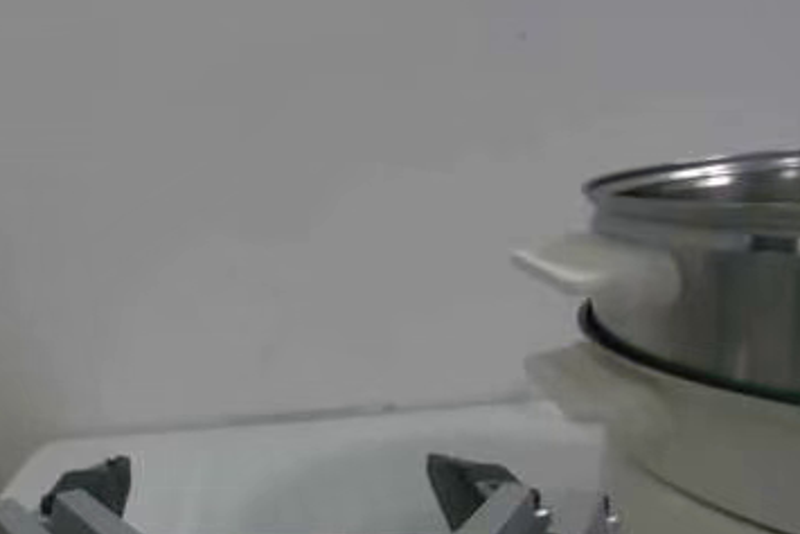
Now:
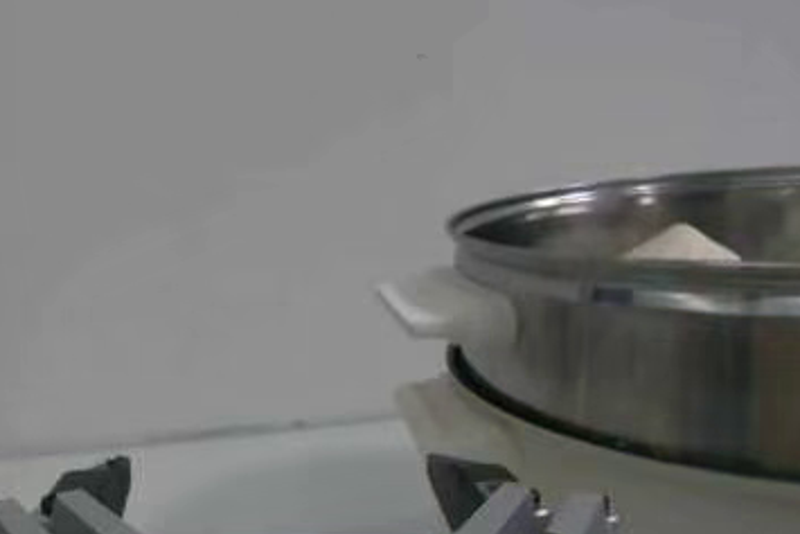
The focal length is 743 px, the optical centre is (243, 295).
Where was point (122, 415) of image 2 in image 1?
[210, 397]
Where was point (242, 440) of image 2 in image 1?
[331, 423]
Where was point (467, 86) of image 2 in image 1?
[570, 67]
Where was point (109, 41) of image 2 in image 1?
[208, 22]
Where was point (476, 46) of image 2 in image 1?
[580, 25]
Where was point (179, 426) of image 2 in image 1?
[266, 409]
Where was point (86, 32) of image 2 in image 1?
[186, 13]
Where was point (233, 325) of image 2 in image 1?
[324, 308]
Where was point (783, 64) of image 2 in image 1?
out of view
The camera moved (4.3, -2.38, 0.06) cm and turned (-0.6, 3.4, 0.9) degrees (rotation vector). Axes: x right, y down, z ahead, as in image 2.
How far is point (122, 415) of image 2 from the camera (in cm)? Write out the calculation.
Match in image 1: (210, 397)
Lens distortion: small
Corrected for the turn = (210, 397) rotated by (0.6, -3.4, -0.9) degrees = (167, 390)
Disparity in x = 167 − 122 = 45 px
Pixels from centre = 167 − 243 = -76 px
Depth = (focal length × move right − pixels from centre × move ahead) ÷ disparity = (743 × 4.3 − (-76) × 0.06) ÷ 45 = (3194.9 − (-4.56)) ÷ 45 = 3199.46 ÷ 45 = 71.1 cm
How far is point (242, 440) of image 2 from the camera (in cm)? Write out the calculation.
Match in image 1: (331, 423)
Lens distortion: small
Corrected for the turn = (331, 423) rotated by (0.6, -3.4, -0.9) degrees = (288, 413)
Disparity in x = 288 − 242 = 46 px
Pixels from centre = 288 − 243 = 45 px
Depth = (focal length × move right − pixels from centre × move ahead) ÷ disparity = (743 × 4.3 − 45 × 0.06) ÷ 46 = (3194.9 − 2.7) ÷ 46 = 3192.2 ÷ 46 = 69.4 cm
